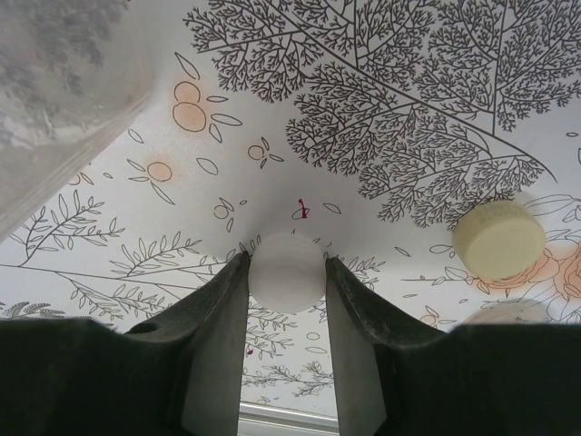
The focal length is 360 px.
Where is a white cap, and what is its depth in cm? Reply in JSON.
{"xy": [287, 271], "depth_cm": 13.7}
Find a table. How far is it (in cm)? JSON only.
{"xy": [408, 109], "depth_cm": 11.4}
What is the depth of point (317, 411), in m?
0.216
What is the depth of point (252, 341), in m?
0.180
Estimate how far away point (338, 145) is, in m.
0.121
